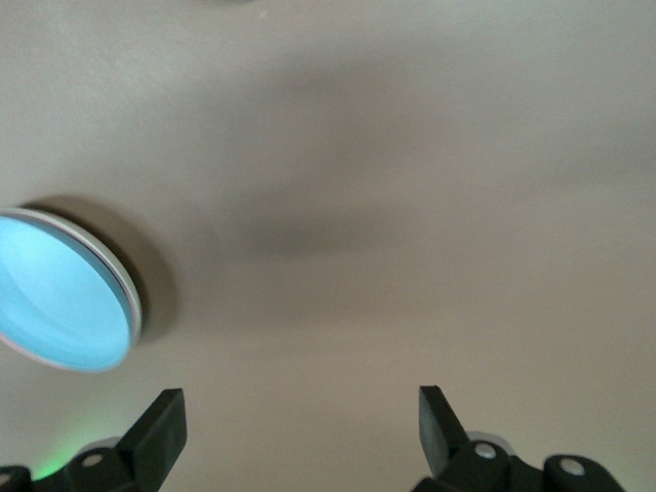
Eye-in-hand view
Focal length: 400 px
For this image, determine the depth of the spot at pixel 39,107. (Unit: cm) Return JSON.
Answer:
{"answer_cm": 33.6}
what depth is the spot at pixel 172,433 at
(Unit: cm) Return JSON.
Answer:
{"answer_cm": 13.7}
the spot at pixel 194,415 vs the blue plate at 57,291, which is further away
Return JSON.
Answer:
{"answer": "spot at pixel 194,415"}
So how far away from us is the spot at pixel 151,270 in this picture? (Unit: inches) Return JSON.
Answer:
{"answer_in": 15.9}
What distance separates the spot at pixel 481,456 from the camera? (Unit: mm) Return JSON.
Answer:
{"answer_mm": 101}
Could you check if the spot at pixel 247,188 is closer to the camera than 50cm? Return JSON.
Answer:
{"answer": true}
